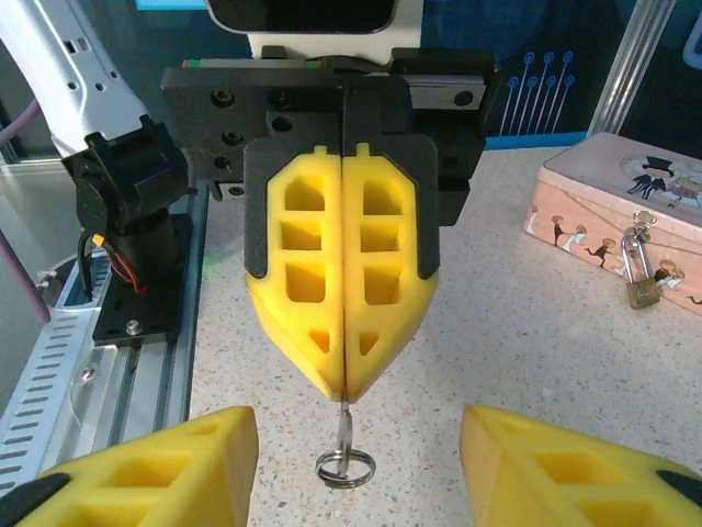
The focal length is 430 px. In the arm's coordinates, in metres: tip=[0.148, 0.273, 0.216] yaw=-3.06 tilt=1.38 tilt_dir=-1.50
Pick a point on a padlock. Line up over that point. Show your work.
Padlock: at (642, 288)
Going straight down, the gripper lands at: (356, 460)
Error right in the picture ≈ 0.292 m
Error up in the picture ≈ 0.272 m
Picture right, in the arm's axes = (cos(yaw), sin(yaw)) = (cos(-3.06), sin(-3.06)) = (-0.997, -0.082)
Picture up, in the arm's axes = (-sin(yaw), cos(yaw)) = (0.082, -0.997)
Move = error right × picture right + error up × picture up = 0.292 × (-0.997, -0.082) + 0.272 × (0.082, -0.997) = (-0.269, -0.295) m
Target = tip + move = (0.148, 0.273) + (-0.269, -0.295) = (-0.121, -0.022) m
Length of the move = √((-0.269)² + (-0.295)²) = 0.399 m
Lined up to begin with (within 0.02 m)? 0.399 ≥ 0.02, so no
